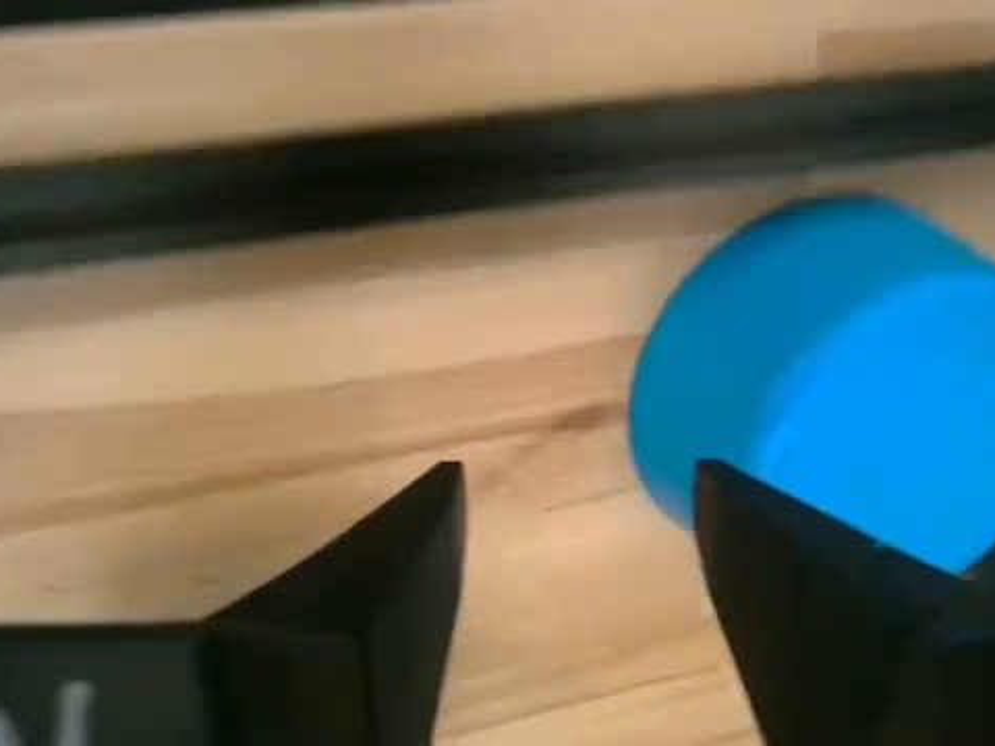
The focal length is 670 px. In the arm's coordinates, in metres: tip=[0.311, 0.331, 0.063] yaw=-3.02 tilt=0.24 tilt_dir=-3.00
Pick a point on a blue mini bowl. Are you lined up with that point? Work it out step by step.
Blue mini bowl: at (857, 363)
Spot straight below the gripper: (499, 363)
Gap right in the picture ≈ 0.072 m
Gap up in the picture ≈ 0.008 m
Picture right, in the arm's axes = (cos(yaw), sin(yaw)) = (cos(-3.02), sin(-3.02)) = (-0.993, -0.121)
Picture up, in the arm's axes = (-sin(yaw), cos(yaw)) = (0.121, -0.993)
Move = gap right * picture right + gap up * picture up = 0.072 * (-0.993, -0.121) + 0.008 * (0.121, -0.993) = (-0.071, -0.017) m
Goal = tip + move = (0.311, 0.331) + (-0.071, -0.017) = (0.240, 0.314) m
Distance to move = sqrt((-0.071)^2 + (-0.017)^2) = 0.073 m
Lined up (within 0.02 m)? 0.073 >= 0.02, so no
